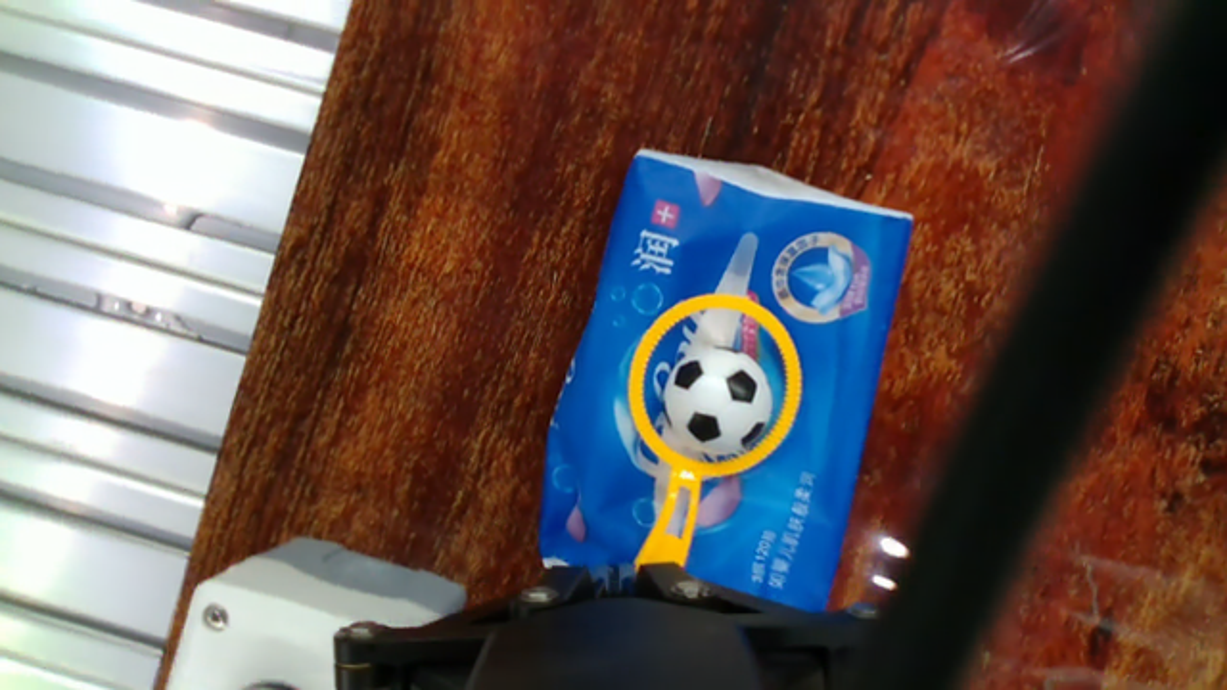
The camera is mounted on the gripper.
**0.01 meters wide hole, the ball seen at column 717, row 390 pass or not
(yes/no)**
No

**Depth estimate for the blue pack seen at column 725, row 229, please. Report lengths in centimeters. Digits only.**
28.7

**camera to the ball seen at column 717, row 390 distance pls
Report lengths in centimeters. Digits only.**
27.1

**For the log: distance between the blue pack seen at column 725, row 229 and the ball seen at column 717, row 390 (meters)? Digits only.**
0.055

